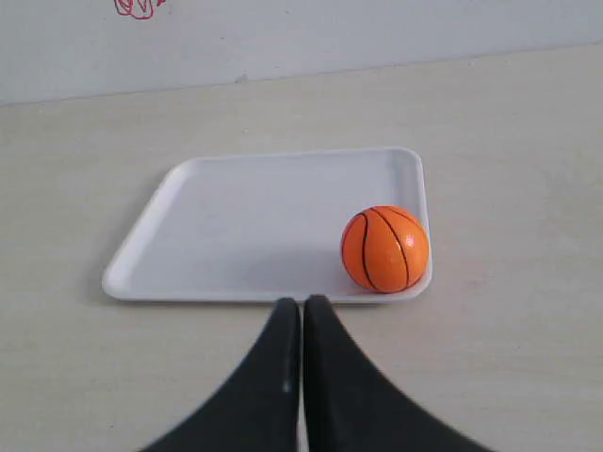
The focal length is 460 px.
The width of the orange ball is 5.8 centimeters.
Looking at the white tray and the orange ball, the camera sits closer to the orange ball.
